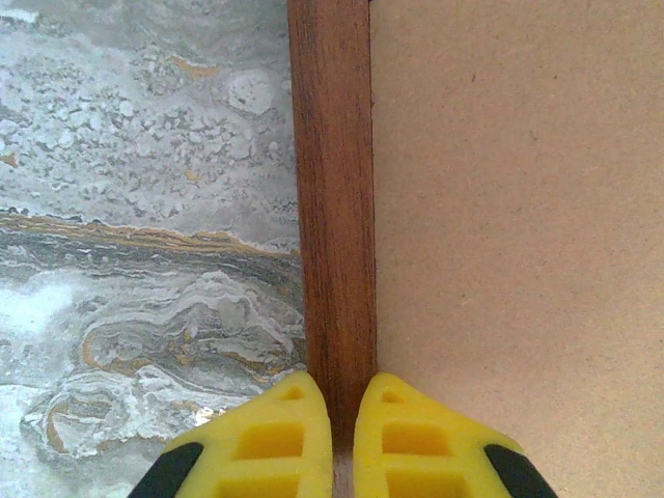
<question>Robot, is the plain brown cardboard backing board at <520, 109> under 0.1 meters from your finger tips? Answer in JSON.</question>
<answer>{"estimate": true}</answer>
